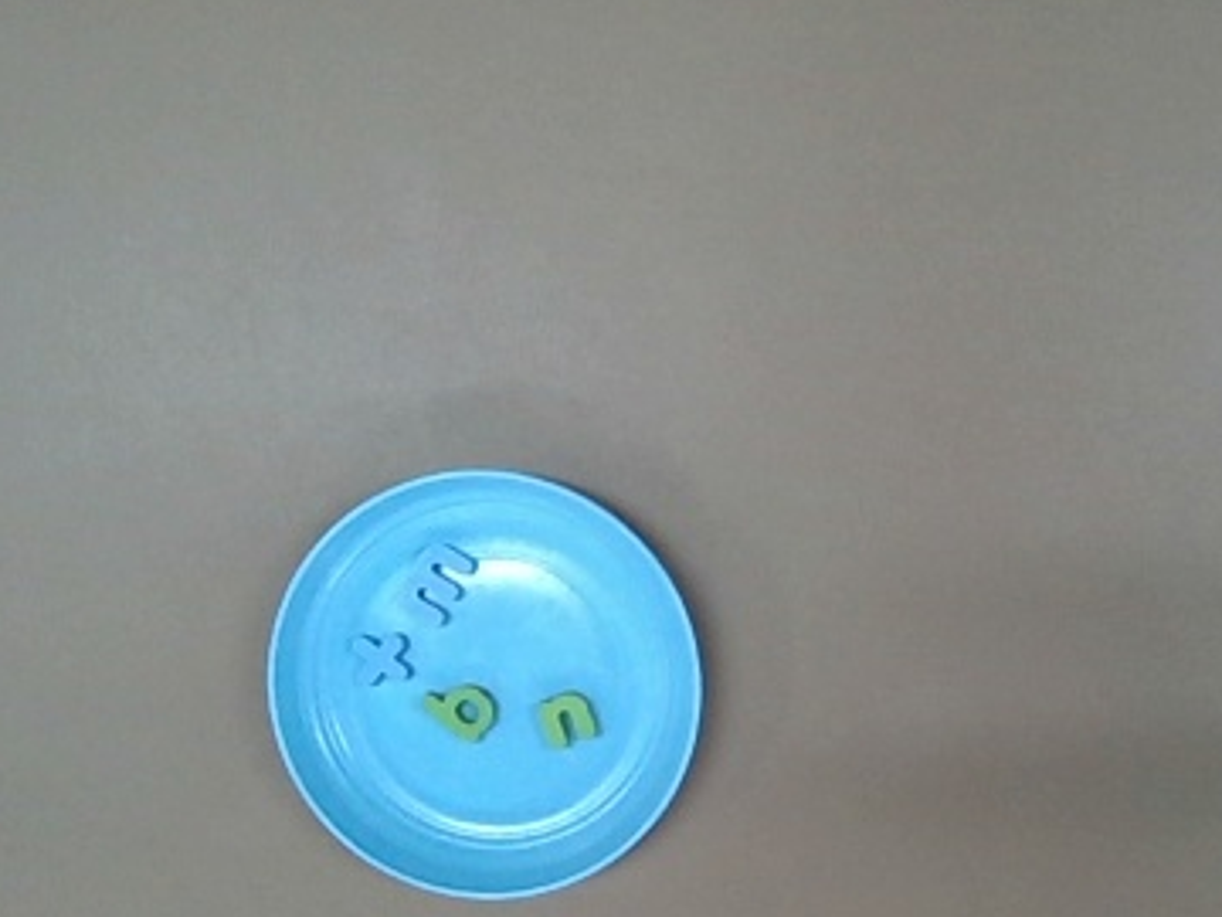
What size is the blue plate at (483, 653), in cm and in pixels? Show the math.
Physical span ≈ 19.8 cm
Opposite edges: (269, 686), (700, 686)
Span in the image = 700 − 269 = 431 px
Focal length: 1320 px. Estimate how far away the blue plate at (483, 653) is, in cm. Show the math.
Distance = focal length × physical span ÷ span in the image = 1320 × 19.8 ÷ 431 = 60.6 cm
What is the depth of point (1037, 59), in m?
0.59
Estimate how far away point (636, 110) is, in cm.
59.1
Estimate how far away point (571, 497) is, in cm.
58.9
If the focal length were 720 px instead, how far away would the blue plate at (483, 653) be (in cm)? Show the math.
Distance = focal length × physical span ÷ span in the image = 720 × 19.8 ÷ 431 = 33.1 cm
